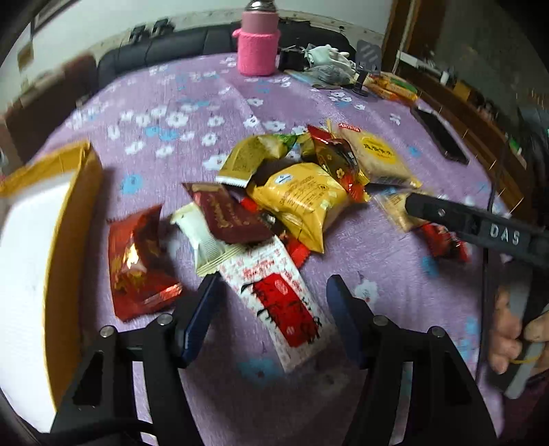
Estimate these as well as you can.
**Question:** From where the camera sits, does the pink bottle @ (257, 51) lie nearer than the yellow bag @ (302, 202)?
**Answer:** Nope

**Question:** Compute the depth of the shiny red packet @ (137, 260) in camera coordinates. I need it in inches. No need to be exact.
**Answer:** 4 inches

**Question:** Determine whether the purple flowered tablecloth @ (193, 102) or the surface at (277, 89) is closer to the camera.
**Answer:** The purple flowered tablecloth @ (193, 102)

